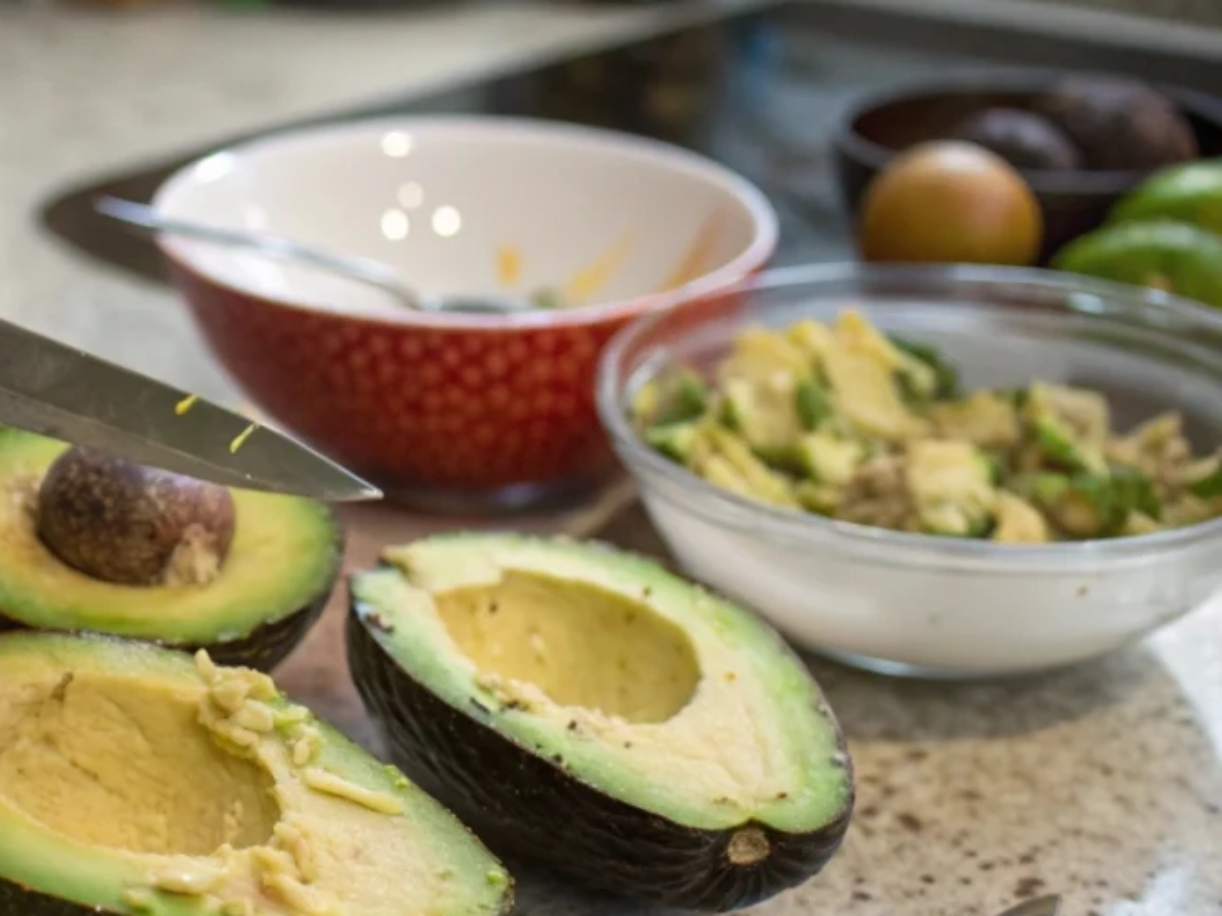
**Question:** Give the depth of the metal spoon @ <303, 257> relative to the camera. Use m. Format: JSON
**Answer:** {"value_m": 0.739}

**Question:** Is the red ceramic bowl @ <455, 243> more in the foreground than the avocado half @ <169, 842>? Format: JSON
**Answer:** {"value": false}

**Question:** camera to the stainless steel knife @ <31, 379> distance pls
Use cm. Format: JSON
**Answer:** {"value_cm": 57.4}

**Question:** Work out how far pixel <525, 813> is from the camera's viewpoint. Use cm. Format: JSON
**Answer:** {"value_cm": 53.6}

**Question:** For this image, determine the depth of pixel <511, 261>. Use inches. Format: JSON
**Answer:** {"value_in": 30.5}

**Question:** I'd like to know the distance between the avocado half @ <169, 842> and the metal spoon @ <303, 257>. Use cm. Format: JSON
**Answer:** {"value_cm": 24.2}

